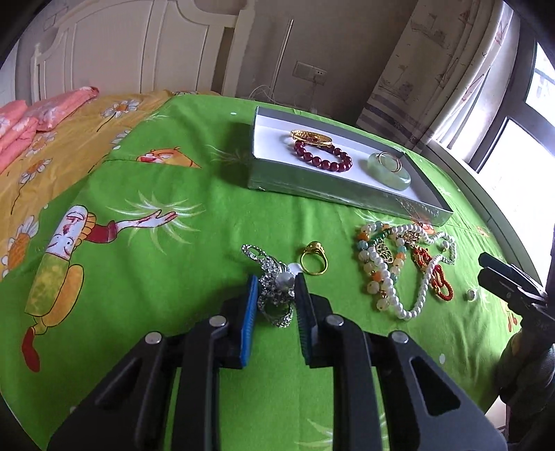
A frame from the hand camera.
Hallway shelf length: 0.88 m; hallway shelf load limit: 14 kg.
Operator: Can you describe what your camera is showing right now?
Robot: A black gripper is at a silvery piece of jewelry on a green patterned cloth, with more jewelry and a white-bottomed tray nearby, in a room with a white headboard and a window.
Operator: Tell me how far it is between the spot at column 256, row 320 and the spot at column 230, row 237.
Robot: 6.3 centimetres
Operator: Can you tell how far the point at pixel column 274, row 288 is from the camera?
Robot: 12.5 centimetres
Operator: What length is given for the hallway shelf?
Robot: 0.88 m
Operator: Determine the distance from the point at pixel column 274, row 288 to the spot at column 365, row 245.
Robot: 9.5 centimetres
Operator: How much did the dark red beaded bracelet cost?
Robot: I can't tell its price from a photo.
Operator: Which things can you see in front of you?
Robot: I see a tray, a red beaded bracelet, a gold ring, strands of beads, a silvery piece of jewelry, pillows, a headboard and a curtain.
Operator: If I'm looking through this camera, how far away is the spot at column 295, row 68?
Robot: 85.1 centimetres
